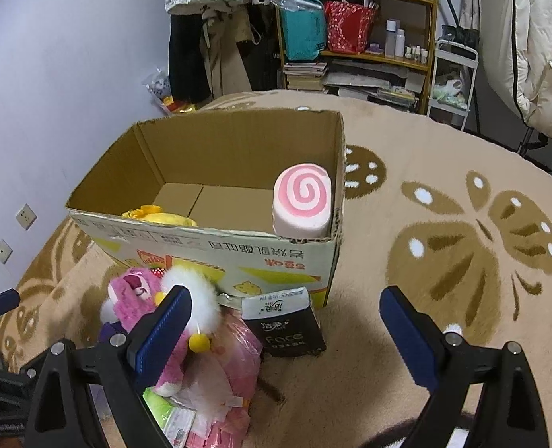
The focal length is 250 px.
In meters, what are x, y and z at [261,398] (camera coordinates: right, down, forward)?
(-0.013, 0.140, 0.161)

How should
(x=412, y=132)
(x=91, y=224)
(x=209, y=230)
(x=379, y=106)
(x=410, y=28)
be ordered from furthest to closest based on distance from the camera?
(x=410, y=28) → (x=379, y=106) → (x=412, y=132) → (x=91, y=224) → (x=209, y=230)

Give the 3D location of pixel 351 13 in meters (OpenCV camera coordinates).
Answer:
(0.298, -0.863, 0.692)

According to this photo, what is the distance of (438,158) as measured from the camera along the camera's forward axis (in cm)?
32.2

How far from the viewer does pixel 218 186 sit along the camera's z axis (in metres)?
0.315

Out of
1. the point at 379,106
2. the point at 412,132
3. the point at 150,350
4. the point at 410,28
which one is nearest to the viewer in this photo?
the point at 150,350

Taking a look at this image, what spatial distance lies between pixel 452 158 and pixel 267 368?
1.322 ft

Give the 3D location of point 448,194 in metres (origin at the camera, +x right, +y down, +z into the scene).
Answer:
(0.231, -0.038, 0.268)

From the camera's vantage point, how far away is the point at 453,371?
4.8cm

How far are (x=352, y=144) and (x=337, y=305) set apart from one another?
252 millimetres

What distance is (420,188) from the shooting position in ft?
0.917

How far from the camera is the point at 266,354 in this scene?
0.611 ft

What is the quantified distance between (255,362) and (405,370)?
0.411 ft

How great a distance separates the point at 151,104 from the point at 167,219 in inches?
46.15

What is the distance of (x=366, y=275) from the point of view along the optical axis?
0.721 feet

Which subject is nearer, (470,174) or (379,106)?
(470,174)

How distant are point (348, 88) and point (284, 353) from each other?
114.0 centimetres

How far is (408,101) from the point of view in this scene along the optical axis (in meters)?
0.901

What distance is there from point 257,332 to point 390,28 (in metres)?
1.184

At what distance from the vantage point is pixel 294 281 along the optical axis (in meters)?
0.167

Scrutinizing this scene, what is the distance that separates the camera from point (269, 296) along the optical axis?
156mm

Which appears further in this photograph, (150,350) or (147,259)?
(147,259)
